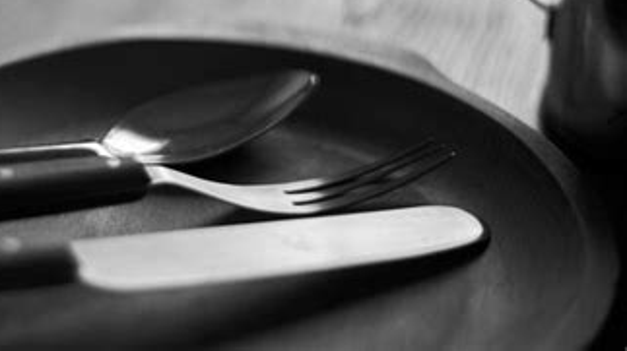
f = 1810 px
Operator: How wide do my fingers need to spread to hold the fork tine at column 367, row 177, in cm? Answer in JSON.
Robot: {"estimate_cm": 0.3}
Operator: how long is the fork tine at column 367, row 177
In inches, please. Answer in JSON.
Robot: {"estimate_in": 2.0}
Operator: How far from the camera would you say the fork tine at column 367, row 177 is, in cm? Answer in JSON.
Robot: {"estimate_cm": 56.4}
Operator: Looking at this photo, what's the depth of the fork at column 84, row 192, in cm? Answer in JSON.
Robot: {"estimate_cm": 52.8}
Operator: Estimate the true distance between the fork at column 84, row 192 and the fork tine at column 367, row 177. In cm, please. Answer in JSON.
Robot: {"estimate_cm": 9.4}
